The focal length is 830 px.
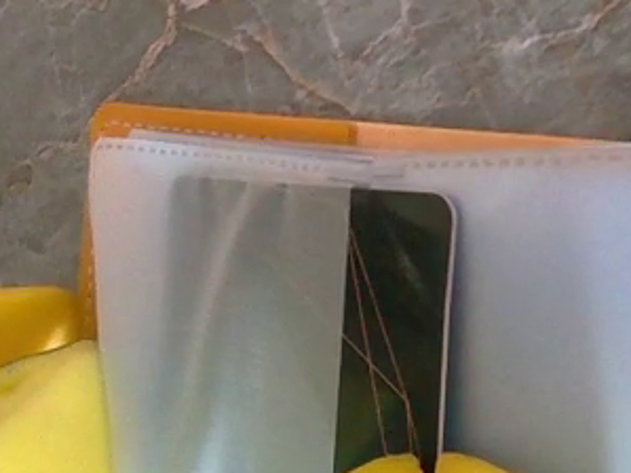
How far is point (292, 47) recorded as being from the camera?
12.1 cm

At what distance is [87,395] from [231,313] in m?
0.026

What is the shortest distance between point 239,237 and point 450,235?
3.6cm

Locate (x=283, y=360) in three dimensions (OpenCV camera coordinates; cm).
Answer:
(-0.4, 1.7, 11.5)

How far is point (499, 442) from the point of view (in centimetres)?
9.5

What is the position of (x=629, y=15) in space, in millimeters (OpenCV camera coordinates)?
(34, -24, 85)

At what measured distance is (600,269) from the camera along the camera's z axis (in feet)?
0.278

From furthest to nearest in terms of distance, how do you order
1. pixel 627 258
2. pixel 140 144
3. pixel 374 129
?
pixel 140 144 → pixel 374 129 → pixel 627 258

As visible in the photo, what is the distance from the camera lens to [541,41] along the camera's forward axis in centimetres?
9.3

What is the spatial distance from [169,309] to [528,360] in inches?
2.34

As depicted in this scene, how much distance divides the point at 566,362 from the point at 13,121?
13.2 centimetres

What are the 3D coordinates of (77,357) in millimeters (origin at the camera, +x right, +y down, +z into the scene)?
(-35, 18, 130)

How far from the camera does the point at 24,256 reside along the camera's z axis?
17.8 centimetres

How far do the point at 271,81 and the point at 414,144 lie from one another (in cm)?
2.9

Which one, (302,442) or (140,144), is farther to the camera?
(140,144)

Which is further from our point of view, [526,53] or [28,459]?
[28,459]

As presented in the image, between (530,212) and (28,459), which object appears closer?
(530,212)

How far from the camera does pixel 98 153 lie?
143mm

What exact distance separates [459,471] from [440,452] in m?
0.013

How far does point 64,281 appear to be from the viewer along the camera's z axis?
0.554 feet

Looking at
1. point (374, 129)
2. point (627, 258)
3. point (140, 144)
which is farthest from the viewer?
point (140, 144)

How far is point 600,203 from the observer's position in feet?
0.278

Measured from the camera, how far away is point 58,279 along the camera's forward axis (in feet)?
0.558
